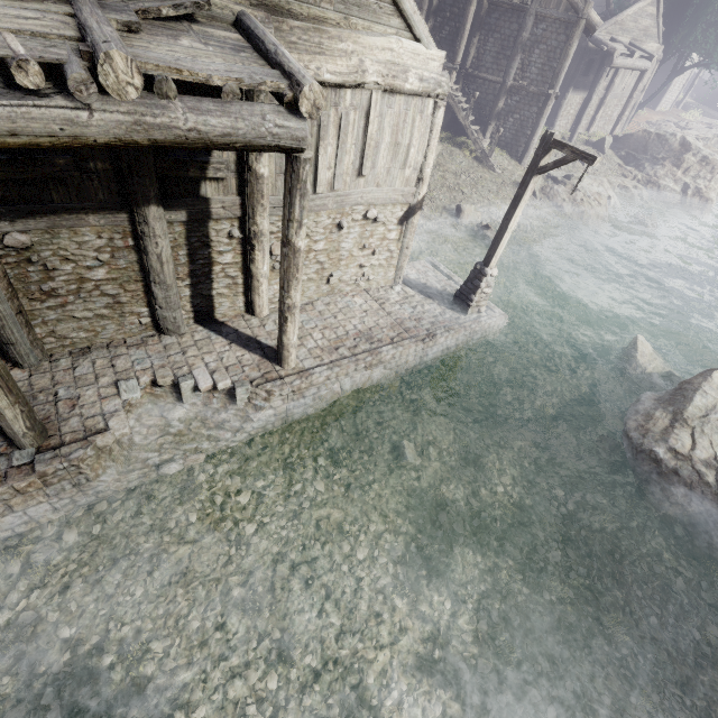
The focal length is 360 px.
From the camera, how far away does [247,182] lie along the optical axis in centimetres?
717

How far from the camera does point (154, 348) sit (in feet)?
26.3

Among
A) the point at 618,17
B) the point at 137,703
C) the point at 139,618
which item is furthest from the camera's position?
the point at 618,17

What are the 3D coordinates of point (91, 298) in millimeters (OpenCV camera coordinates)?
(-5345, -1199, 7172)

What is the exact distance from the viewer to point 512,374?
11109 millimetres

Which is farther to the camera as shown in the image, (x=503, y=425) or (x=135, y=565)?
(x=503, y=425)

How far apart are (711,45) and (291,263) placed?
145 ft

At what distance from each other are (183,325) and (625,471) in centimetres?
1177

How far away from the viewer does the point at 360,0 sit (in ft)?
21.1

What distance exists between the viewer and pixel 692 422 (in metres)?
8.90

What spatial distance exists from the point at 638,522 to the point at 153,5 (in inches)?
514

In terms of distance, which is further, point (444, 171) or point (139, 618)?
point (444, 171)

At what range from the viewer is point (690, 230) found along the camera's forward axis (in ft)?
76.1

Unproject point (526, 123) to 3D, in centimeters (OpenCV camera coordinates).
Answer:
(944, -1323, 2020)

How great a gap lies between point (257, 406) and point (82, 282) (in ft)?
13.5

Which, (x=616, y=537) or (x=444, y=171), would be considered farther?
(x=444, y=171)

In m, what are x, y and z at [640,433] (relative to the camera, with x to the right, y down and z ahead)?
(6.79, 1.80, 8.67)

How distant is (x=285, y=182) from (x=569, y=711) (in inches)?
381

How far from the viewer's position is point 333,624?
20.1 feet

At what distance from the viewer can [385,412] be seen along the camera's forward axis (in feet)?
30.9

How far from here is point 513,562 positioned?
7320 mm

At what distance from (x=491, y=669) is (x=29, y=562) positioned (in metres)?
7.96

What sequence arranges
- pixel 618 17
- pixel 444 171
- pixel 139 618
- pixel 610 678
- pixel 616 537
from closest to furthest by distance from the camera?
1. pixel 139 618
2. pixel 610 678
3. pixel 616 537
4. pixel 444 171
5. pixel 618 17
